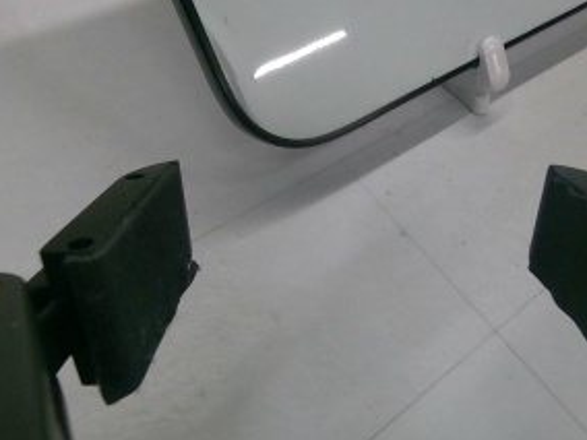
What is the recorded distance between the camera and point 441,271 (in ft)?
0.545

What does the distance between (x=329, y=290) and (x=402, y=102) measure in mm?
80

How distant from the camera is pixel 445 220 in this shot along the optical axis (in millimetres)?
178

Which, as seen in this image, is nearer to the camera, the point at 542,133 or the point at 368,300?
the point at 368,300

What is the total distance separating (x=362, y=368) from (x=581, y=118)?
16.9cm

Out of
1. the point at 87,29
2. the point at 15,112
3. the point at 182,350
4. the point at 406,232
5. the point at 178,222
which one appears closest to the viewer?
the point at 178,222

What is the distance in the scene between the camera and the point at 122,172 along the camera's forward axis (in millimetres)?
188

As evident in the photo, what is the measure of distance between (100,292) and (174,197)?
1.22 inches

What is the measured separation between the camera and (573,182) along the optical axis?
8.3 centimetres

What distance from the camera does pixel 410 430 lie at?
0.136 metres

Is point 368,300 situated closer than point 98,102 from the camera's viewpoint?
Yes

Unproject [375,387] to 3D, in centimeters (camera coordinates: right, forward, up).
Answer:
(2.7, 14.4, -5.5)

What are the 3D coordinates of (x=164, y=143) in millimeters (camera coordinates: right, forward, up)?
(-54, 197, 32)

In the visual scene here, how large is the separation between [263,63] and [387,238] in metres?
0.079

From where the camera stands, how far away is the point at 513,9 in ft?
0.632

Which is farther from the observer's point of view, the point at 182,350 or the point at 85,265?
the point at 182,350

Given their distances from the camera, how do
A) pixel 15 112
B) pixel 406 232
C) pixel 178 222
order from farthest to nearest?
pixel 15 112
pixel 406 232
pixel 178 222

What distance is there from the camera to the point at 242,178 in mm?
188

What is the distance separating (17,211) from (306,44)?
0.124 meters

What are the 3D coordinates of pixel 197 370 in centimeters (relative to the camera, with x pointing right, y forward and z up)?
(-3.1, 14.6, -4.9)

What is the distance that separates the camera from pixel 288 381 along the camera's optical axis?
0.144 m

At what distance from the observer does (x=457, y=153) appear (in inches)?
7.76
